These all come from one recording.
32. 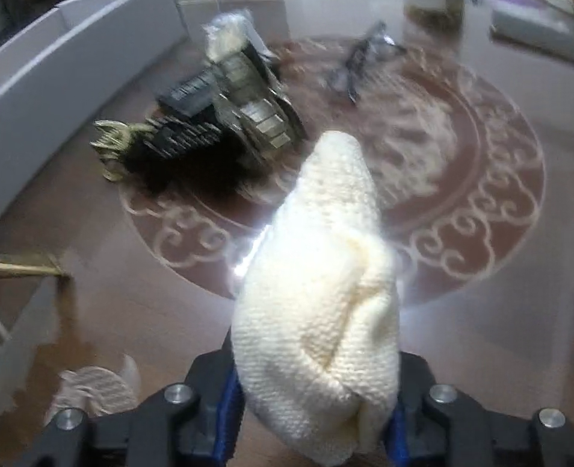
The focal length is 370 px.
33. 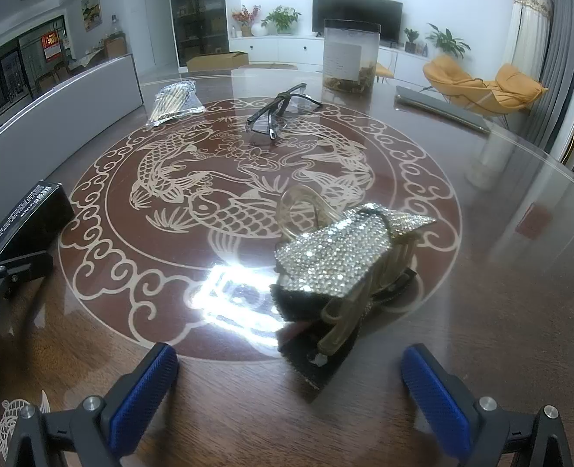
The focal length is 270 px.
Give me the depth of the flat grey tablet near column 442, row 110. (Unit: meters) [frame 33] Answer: About 0.37 m from the camera.
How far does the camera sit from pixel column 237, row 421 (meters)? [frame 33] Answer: About 0.09 m.
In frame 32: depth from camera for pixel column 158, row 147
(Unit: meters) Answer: Looks like 0.26 m.
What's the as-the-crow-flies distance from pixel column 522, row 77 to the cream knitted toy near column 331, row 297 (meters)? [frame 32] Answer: Estimated: 0.40 m.
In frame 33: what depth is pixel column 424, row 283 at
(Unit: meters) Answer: That's 0.14 m.
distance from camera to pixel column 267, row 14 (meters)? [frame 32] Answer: 0.49 m, roughly.
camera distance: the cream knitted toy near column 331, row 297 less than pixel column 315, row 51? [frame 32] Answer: yes
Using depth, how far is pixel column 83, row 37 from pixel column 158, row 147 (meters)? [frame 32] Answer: I'd say 0.21 m.
